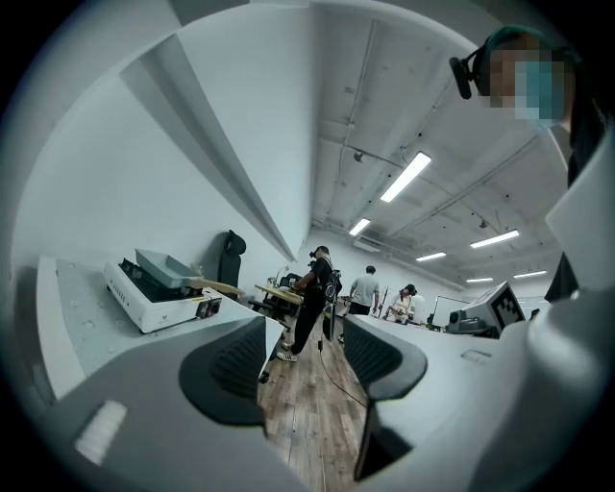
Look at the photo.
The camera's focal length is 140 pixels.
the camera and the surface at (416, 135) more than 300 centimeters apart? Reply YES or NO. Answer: NO
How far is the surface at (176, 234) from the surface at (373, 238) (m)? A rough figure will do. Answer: 4.95 meters
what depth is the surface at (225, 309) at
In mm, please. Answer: 583 millimeters
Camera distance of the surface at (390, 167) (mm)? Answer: 2107 millimeters
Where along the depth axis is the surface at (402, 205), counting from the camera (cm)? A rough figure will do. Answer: 292 centimeters
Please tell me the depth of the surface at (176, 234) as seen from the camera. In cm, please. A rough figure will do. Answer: 61 centimeters
